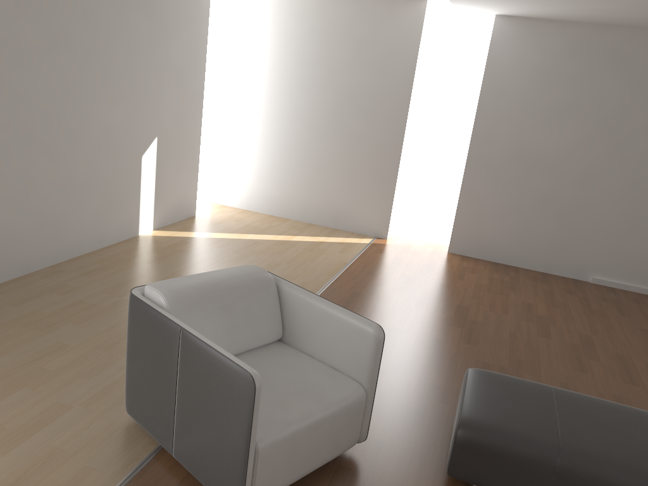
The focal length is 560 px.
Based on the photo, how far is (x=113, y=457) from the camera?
7.91ft

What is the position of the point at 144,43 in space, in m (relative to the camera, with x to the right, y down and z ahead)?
(-1.57, -1.75, 4.91)

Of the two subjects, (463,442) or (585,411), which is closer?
(463,442)

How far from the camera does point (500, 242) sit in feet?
20.0

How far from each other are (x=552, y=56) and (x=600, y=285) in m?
2.38

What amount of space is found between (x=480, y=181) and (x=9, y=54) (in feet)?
14.6

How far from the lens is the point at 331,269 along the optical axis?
5.19 m

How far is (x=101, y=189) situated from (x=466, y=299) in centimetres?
328

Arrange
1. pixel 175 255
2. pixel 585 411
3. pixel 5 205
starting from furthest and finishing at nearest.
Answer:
1. pixel 175 255
2. pixel 5 205
3. pixel 585 411

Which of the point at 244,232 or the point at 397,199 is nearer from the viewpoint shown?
the point at 244,232

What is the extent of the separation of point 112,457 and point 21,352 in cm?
110

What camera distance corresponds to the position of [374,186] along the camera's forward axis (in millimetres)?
6399

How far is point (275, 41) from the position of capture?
20.9 feet

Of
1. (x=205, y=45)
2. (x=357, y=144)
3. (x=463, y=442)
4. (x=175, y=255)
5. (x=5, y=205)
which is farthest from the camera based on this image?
(x=357, y=144)

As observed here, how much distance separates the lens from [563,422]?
8.20ft

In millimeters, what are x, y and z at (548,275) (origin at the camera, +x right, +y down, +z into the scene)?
(2383, 345, 5945)

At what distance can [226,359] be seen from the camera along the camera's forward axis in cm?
204

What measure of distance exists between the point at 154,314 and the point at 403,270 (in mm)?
3443

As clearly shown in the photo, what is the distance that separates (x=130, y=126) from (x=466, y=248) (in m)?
3.69

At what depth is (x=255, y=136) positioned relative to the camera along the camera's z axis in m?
6.71

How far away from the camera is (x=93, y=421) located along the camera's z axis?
263 centimetres

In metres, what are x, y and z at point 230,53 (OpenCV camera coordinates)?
(-1.09, -2.22, 6.57)

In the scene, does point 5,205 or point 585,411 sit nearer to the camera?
point 585,411
